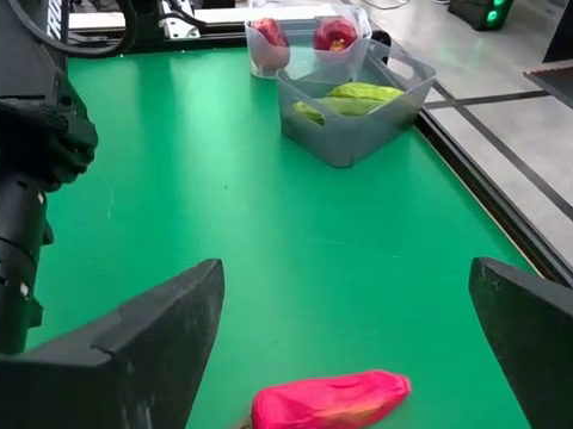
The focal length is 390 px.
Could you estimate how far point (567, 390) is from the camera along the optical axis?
0.070m

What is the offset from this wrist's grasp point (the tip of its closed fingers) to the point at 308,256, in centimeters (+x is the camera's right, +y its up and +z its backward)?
(0.7, -2.5, -28.8)

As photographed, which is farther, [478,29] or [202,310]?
[478,29]

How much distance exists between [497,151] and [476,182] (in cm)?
176.9

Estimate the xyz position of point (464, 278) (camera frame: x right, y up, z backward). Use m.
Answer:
(0.182, -0.065, -0.387)

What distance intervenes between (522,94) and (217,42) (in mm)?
2457

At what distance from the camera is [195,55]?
0.677m

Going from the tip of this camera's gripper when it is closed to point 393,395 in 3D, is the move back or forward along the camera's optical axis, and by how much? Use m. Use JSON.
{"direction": "forward", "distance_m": 0.176}

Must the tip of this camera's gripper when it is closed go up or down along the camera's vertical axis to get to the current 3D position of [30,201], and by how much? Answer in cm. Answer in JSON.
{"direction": "up", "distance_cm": 2.5}

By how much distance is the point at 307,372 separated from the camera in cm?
31.7

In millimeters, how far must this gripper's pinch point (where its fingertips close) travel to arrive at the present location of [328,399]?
200

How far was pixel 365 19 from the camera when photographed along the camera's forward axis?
64.0 centimetres

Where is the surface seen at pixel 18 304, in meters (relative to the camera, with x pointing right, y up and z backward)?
(-0.116, -0.039, -0.173)

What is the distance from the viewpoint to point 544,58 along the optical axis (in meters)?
2.812

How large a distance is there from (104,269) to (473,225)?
15.53 inches

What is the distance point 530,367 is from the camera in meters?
0.080

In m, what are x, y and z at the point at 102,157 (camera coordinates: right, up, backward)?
(-0.224, 0.069, -0.484)

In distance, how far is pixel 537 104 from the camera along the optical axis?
7.775 ft

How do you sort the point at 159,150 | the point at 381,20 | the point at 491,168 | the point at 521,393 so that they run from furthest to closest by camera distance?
the point at 381,20
the point at 491,168
the point at 159,150
the point at 521,393

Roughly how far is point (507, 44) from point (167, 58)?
10.584ft

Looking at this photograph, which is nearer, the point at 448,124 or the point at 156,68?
the point at 156,68

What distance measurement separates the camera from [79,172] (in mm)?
251

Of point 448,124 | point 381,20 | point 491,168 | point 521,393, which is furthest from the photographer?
point 381,20

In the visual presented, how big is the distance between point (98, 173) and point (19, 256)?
304mm

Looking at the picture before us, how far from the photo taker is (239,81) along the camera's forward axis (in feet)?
2.058

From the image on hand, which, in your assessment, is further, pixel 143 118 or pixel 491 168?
pixel 491 168

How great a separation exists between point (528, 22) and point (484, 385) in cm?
404.4
